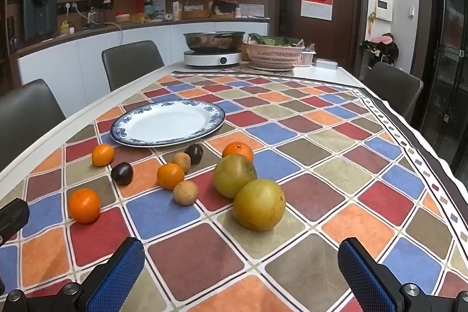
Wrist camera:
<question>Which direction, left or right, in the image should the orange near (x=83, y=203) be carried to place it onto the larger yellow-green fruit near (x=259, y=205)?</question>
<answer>right</answer>
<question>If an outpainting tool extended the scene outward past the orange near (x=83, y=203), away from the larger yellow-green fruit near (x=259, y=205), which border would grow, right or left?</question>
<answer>left</answer>
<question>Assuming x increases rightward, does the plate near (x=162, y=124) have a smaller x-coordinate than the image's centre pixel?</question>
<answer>yes</answer>
